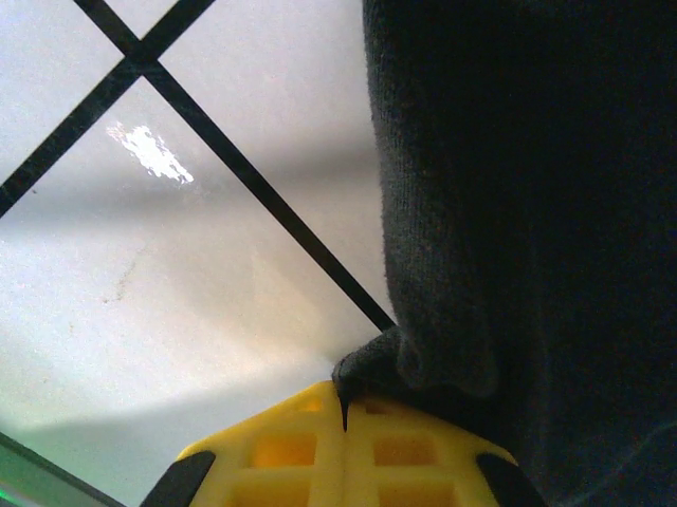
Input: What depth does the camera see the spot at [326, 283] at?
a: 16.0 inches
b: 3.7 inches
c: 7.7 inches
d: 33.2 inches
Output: b: 3.7 inches
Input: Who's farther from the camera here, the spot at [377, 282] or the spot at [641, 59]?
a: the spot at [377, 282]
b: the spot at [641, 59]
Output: a: the spot at [377, 282]
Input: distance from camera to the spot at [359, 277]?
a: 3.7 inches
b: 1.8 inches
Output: a: 3.7 inches
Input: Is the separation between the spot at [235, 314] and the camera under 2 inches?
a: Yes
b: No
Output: b: No
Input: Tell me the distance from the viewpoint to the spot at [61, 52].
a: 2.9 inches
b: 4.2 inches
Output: a: 2.9 inches
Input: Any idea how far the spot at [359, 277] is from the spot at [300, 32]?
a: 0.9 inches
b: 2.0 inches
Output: b: 2.0 inches
